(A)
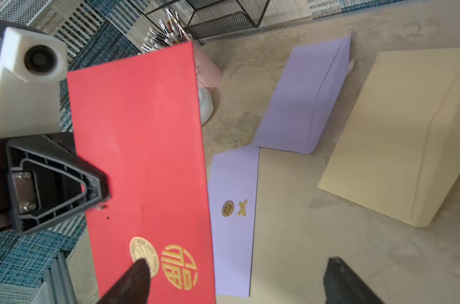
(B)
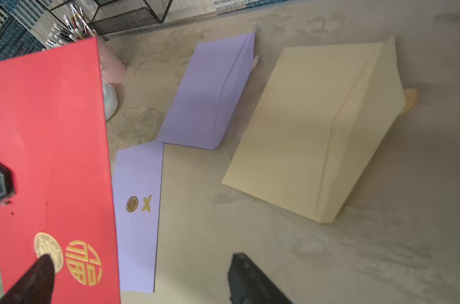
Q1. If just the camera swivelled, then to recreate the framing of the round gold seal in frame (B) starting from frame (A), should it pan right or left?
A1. Right.

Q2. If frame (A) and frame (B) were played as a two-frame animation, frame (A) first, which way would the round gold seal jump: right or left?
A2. Left.

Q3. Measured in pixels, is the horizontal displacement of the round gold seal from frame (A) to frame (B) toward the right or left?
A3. Left.

